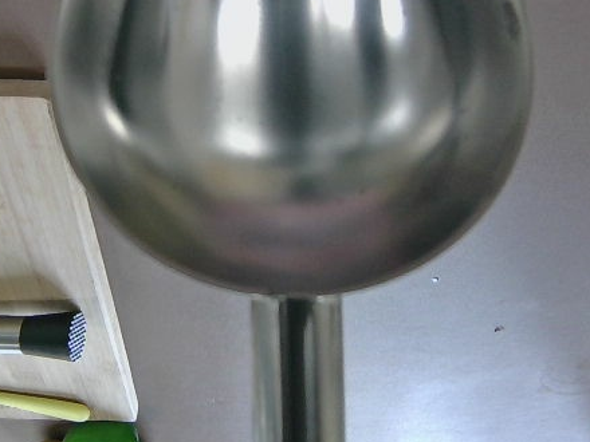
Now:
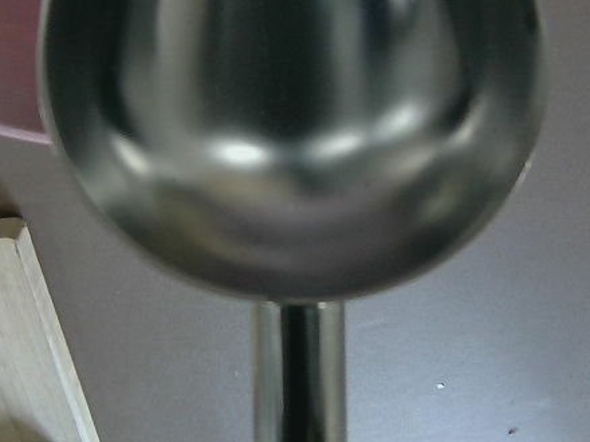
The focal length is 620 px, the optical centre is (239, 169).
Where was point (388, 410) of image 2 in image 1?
[383, 298]
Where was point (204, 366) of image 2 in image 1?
hidden
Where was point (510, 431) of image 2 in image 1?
[496, 329]
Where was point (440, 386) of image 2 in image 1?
[434, 280]
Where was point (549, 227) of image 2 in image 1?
[558, 132]
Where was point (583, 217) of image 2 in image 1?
out of view
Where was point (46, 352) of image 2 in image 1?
[70, 213]
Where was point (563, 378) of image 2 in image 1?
[553, 283]
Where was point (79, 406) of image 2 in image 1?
[98, 267]
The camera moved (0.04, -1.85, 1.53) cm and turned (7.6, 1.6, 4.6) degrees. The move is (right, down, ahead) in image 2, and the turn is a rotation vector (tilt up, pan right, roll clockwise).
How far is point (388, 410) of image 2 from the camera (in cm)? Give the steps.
In image 1: (383, 298)
Lens distortion: small
With the camera's turn undone = (383, 298) rotated by (-7.6, -1.6, -4.6) degrees = (383, 374)
Disparity in y = 374 − 410 = -36 px
Pixels from centre = 374 − 169 = 205 px
Depth = (focal length × move down − pixels from centre × move ahead) / disparity = (620 × (-1.85) − 205 × 1.53) / (-36) = (-1147 − 313.65) / (-36) = -1460.65 / (-36) = 40.6 cm
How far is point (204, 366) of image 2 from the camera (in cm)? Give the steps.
In image 1: hidden, so can't triangulate
Estimated depth ≈ 36.5 cm
